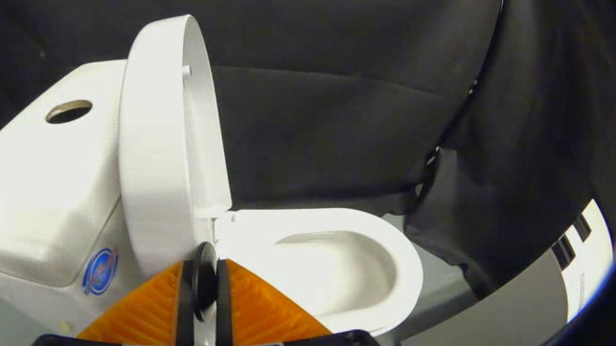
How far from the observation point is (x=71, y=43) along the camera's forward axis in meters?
0.454

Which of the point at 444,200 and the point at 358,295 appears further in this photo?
the point at 444,200

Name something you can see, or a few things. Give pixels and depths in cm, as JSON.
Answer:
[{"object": "bowl", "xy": [346, 263], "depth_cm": 65.2}, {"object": "blue round sticker", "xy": [101, 270], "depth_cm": 15.4}, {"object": "tank", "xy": [30, 198], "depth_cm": 12.1}]

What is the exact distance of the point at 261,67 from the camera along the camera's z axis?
2.235 ft

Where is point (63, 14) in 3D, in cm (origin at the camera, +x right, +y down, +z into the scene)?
(-48.4, -38.8, 40.1)

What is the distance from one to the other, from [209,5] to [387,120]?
2.115 feet

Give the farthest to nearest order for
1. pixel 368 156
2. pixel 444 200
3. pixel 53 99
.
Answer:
pixel 444 200, pixel 368 156, pixel 53 99

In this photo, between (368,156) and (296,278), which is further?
(368,156)

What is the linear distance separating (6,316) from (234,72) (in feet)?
3.381

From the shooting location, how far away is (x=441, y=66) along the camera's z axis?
87.2 centimetres

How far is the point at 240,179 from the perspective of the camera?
89.9 centimetres

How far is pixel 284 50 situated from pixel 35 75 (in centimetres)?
61.0

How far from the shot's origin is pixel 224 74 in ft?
2.159

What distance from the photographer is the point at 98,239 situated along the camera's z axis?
14.9cm

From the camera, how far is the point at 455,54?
860 mm

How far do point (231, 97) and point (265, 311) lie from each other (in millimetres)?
684

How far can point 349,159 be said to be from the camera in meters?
0.995

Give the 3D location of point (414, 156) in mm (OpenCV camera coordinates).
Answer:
(411, -61, 1113)
